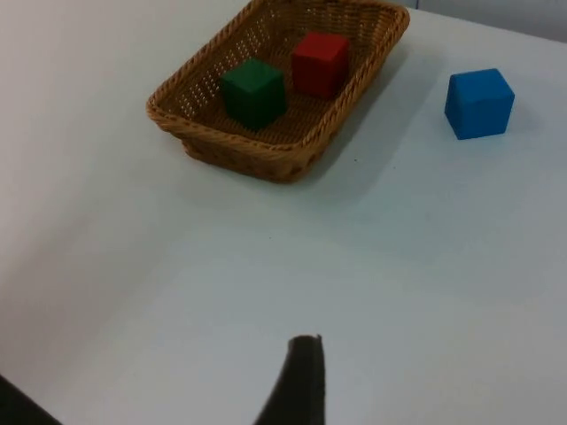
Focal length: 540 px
Operator: distance from camera to the blue cube at (x=478, y=104)? Report lengths in cm. Roughly is fine. Digits only.
Robot: 54
Operator: Estimate depth: the surface at (x=361, y=75). Report lengths in cm. Roughly is fine. Digits only.
Robot: 55
Operator: What's the depth of the surface at (x=64, y=349) in this frame? Report lengths in cm. Roughly is fine. Digits only.
Robot: 45
